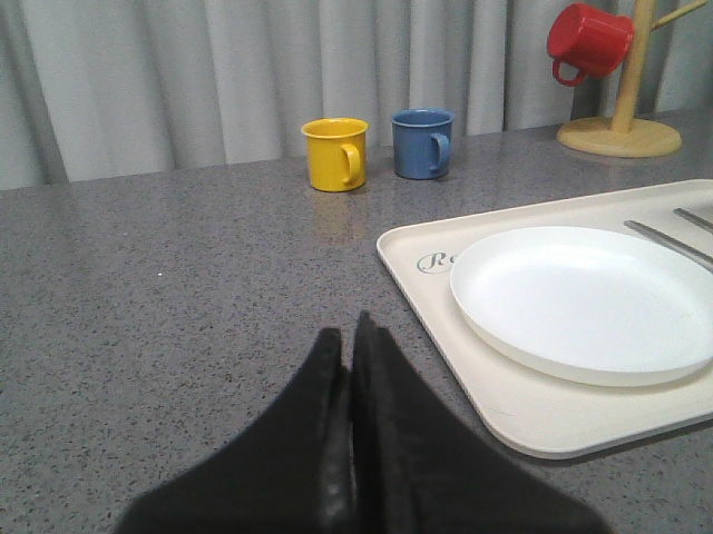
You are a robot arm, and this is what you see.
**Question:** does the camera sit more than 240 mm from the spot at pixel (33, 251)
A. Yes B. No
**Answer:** A. Yes

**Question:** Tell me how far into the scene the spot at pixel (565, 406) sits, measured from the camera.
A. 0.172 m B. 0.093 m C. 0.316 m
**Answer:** C. 0.316 m

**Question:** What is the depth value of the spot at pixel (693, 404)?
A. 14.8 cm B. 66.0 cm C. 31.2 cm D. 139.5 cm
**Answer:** C. 31.2 cm

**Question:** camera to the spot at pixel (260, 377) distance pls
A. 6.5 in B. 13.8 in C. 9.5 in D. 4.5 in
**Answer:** B. 13.8 in

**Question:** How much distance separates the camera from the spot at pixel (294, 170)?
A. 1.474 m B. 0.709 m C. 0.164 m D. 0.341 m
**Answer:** B. 0.709 m

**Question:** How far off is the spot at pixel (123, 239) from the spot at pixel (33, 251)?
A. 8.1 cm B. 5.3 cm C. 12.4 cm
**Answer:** A. 8.1 cm

